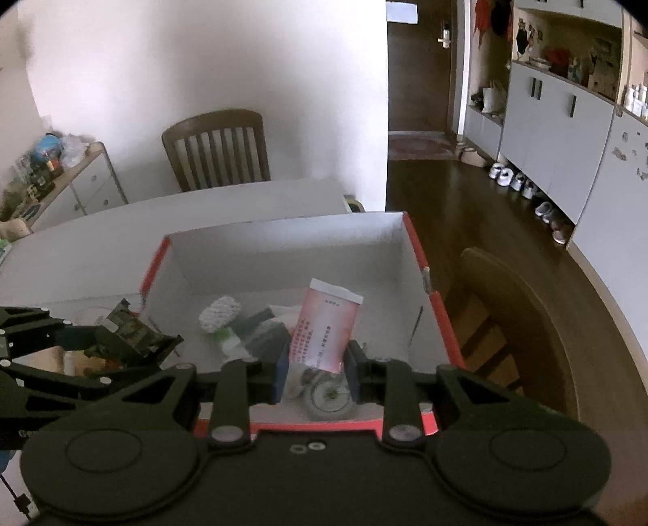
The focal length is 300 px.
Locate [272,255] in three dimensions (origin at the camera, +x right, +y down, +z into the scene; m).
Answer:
(-0.053, -0.025, 0.346)

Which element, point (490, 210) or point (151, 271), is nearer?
point (151, 271)

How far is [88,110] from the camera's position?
88.9 cm

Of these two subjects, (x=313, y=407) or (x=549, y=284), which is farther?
(x=549, y=284)

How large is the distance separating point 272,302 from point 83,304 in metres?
0.35

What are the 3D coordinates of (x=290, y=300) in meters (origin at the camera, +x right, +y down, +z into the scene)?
(-0.035, 0.028, 0.374)

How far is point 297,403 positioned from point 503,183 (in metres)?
2.33

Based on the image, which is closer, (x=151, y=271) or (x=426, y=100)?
(x=151, y=271)

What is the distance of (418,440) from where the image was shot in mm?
54

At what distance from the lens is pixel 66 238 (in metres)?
0.56

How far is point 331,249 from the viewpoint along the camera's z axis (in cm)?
34.2

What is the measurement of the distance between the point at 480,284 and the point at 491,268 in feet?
0.11

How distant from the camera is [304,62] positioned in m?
0.92

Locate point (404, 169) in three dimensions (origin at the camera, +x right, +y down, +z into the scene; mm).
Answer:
(657, -827, 2155)

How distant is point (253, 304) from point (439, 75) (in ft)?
9.53

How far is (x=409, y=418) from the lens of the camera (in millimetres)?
63

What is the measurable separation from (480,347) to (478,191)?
1.87 meters

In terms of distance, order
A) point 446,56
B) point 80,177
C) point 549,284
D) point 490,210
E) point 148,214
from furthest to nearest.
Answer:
point 446,56
point 490,210
point 549,284
point 80,177
point 148,214

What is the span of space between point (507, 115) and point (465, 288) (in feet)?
6.96

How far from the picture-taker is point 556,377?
23.8 centimetres

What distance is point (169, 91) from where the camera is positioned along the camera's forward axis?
3.060 ft

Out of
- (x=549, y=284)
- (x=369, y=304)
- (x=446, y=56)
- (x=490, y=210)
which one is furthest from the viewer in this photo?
(x=446, y=56)

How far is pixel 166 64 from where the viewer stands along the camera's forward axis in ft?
2.78
